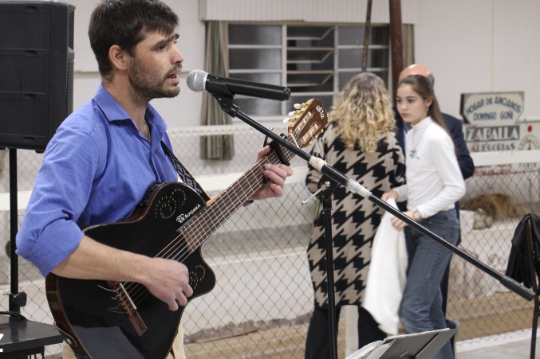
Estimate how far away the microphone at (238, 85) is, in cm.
222.9
